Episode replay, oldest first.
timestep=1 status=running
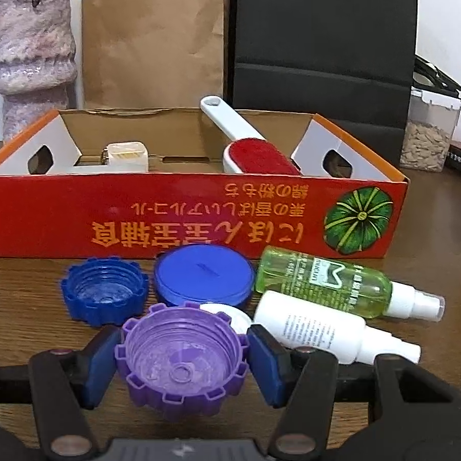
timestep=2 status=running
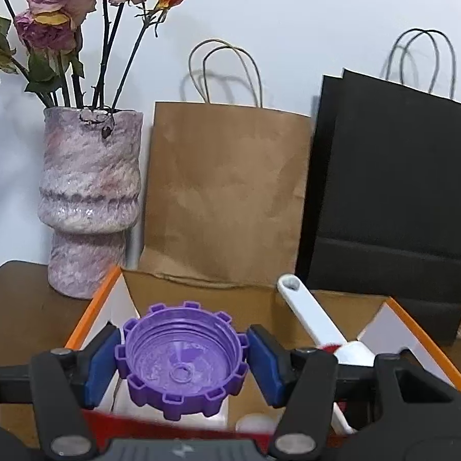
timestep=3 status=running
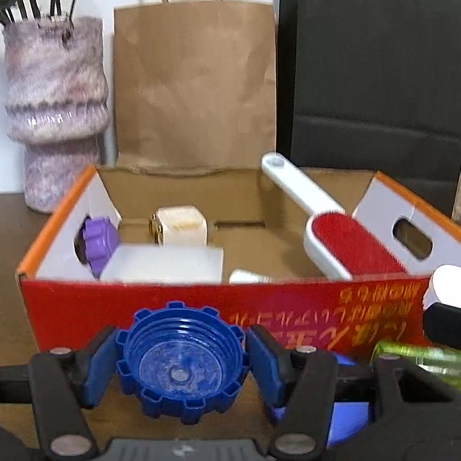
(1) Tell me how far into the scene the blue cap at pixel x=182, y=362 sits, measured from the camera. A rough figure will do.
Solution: I'd estimate 0.14 m.
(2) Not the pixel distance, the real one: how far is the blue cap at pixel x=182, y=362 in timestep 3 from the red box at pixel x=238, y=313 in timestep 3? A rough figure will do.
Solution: They're about 0.07 m apart.
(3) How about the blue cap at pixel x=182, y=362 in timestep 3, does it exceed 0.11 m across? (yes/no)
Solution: no
